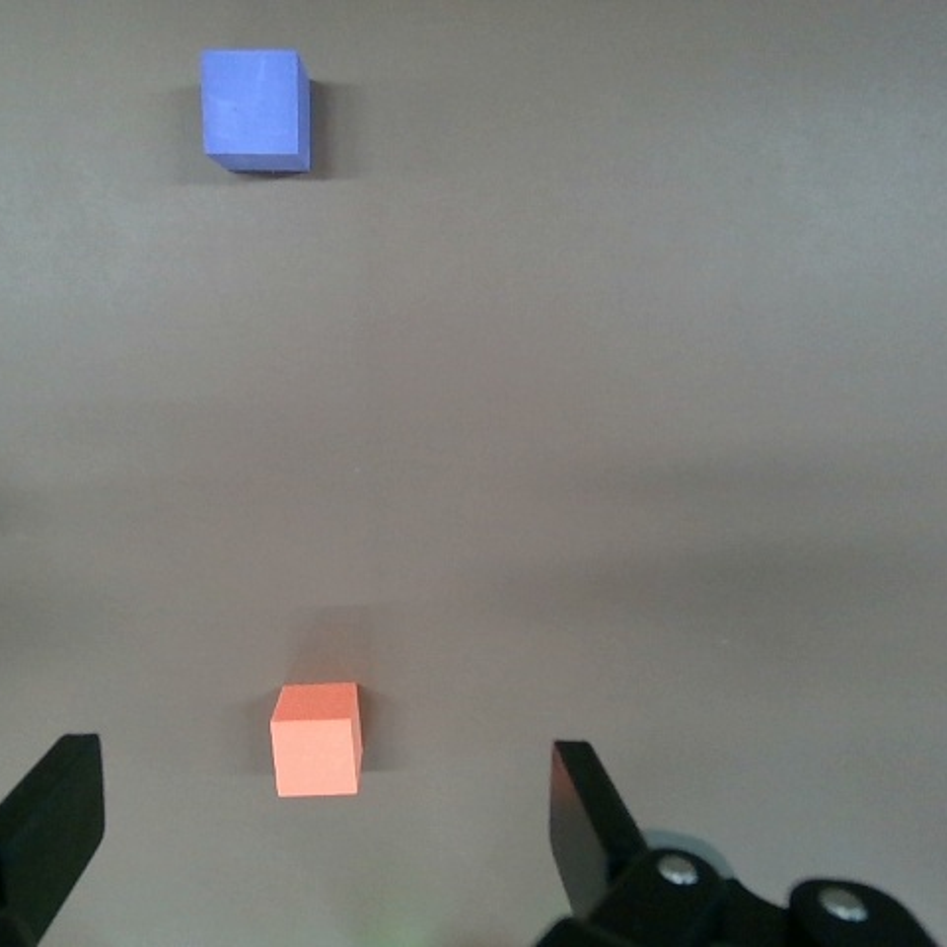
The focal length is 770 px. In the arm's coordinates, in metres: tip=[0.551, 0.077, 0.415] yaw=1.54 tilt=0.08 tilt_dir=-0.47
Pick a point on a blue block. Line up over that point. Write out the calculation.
Blue block: pixel (253, 87)
Going straight down, the gripper lands at: (383, 450)
Error right in the image ≈ -0.074 m
Error up in the image ≈ 0.234 m
Image right, in the arm's axes = (cos(yaw), sin(yaw)) = (cos(1.54), sin(1.54)) = (0.031, 1.000)
Image up, in the arm's axes = (-sin(yaw), cos(yaw)) = (-1.000, 0.031)
Move = error right × image right + error up × image up = -0.074 × (0.031, 1.000) + 0.234 × (-1.000, 0.031) = (-0.236, -0.067) m
New position = tip + move = (0.551, 0.077) + (-0.236, -0.067) = (0.315, 0.010) m
Distance to move = √((-0.236)² + (-0.067)²) = 0.245 m
Lined up already (within 0.02 m)? 0.245 ≥ 0.02, so no
